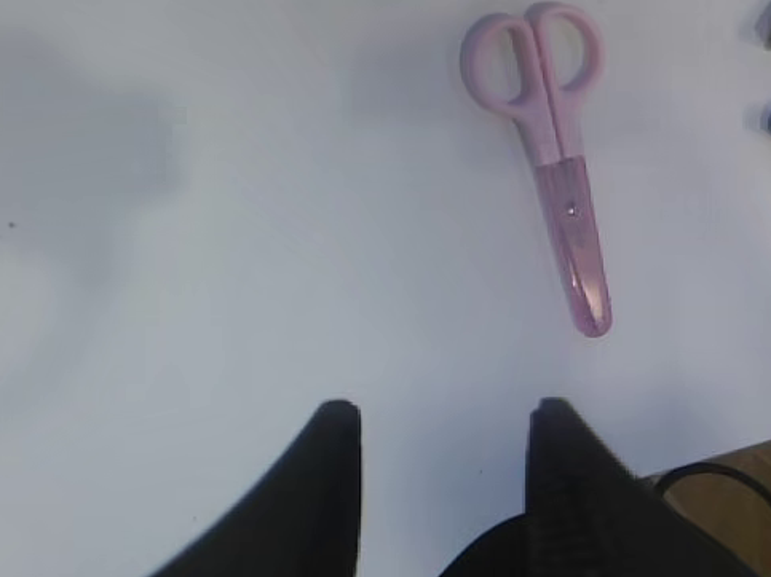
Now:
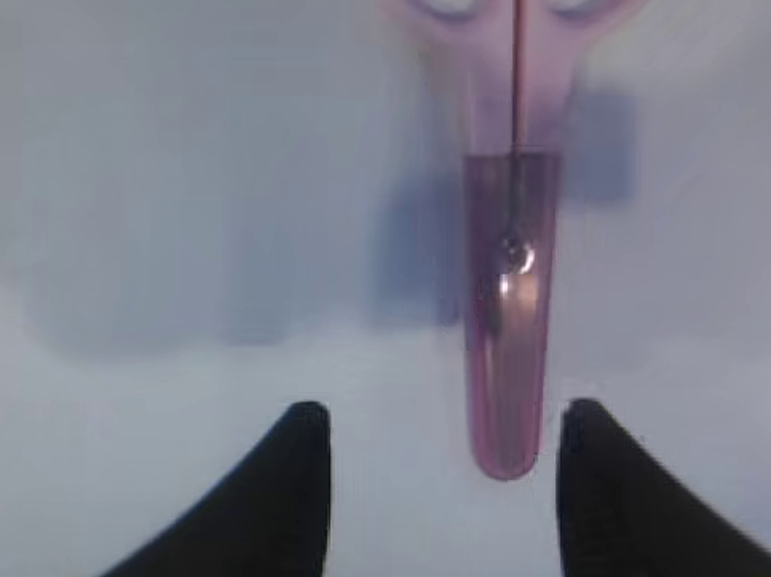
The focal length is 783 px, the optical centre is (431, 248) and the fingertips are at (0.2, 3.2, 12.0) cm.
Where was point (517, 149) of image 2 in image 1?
[563, 157]
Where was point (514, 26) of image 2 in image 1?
[548, 98]
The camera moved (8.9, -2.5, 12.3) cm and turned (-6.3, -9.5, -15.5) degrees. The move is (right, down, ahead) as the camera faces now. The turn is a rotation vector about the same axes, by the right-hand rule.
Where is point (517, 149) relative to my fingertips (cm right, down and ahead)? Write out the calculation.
Match in image 1: (563, 157)
Lens distortion: small
With the camera's turn undone = (563, 157) rotated by (6.3, 9.5, 15.5) degrees = (737, 122)
Disparity in x = 737 - 517 = 220 px
Pixels from centre = 737 - 431 = 306 px
Depth = (focal length * move right - pixels from centre * move ahead) / disparity = (783 * 8.9 - 306 * 12.3) / 220 = (6968.7 - 3763.8) / 220 = 3204.9 / 220 = 14.6 cm
Right of the camera = (x - centre x) * depth / focal length = (517 - 431) * 14.6 / 783 = 1.6 cm
Down from the camera = (y - centre y) * depth / focal length = (149 - 248) * 14.6 / 783 = -1.8 cm
Offset = (right, down, depth) - fingertips = (1.6, -1.8, 14.6) - (0.2, 3.2, 12.0) = (1.4, -5.0, 2.6) cm
Would closing now pinch that exact spot? no
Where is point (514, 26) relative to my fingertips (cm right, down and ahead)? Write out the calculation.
Match in image 1: (548, 98)
Lens distortion: small
With the camera's turn undone = (548, 98) rotated by (6.3, 9.5, 15.5) degrees = (740, 57)
Disparity in x = 740 - 514 = 226 px
Pixels from centre = 740 - 431 = 309 px
Depth = (focal length * move right - pixels from centre * move ahead) / disparity = (783 * 8.9 - 309 * 12.3) / 226 = (6968.7 - 3800.7) / 226 = 3168 / 226 = 14.0 cm
Right of the camera = (x - centre x) * depth / focal length = (514 - 431) * 14.0 / 783 = 1.5 cm
Down from the camera = (y - centre y) * depth / focal length = (26 - 248) * 14.0 / 783 = -4.0 cm
Offset = (right, down, depth) - fingertips = (1.5, -4.0, 14.0) - (0.2, 3.2, 12.0) = (1.3, -7.2, 2.0) cm
Would closing now pinch that exact spot? no
